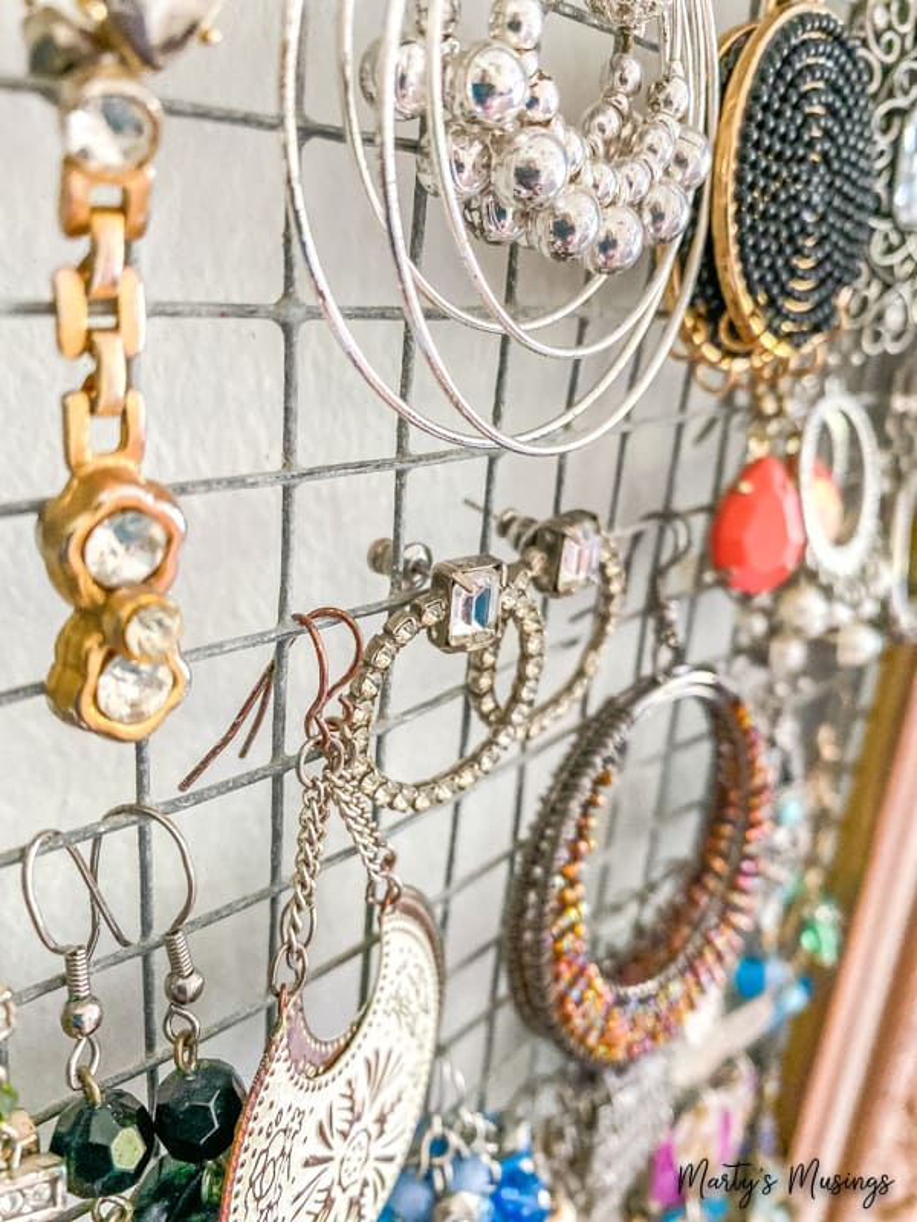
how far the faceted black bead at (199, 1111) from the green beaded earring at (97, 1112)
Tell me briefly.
I get 0.4 inches.

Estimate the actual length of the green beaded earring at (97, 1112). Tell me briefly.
Best guess, 1.3 inches.

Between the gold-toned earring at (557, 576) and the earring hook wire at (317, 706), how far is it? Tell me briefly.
Straight line: 1.4 inches.

